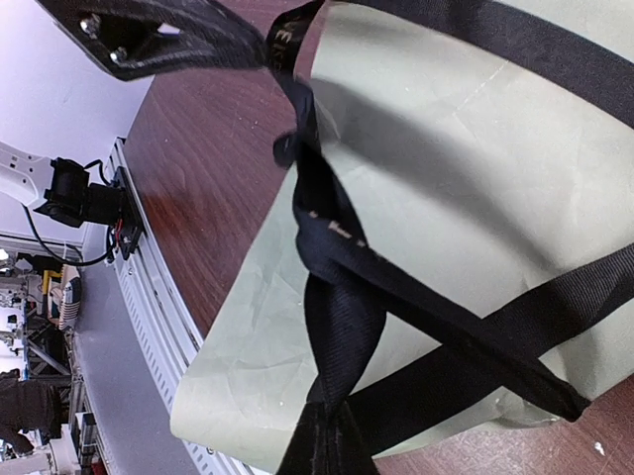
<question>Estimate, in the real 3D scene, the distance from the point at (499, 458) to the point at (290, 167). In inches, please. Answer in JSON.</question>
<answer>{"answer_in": 9.6}</answer>
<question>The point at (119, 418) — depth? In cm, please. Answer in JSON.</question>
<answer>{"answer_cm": 44.0}</answer>
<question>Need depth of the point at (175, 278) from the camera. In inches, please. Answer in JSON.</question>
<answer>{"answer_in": 13.8}</answer>
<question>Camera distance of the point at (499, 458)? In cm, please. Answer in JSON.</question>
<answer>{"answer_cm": 13.5}</answer>
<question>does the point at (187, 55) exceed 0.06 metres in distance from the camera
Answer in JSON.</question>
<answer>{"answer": true}</answer>
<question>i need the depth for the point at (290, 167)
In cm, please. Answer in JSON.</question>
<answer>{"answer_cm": 25.7}</answer>
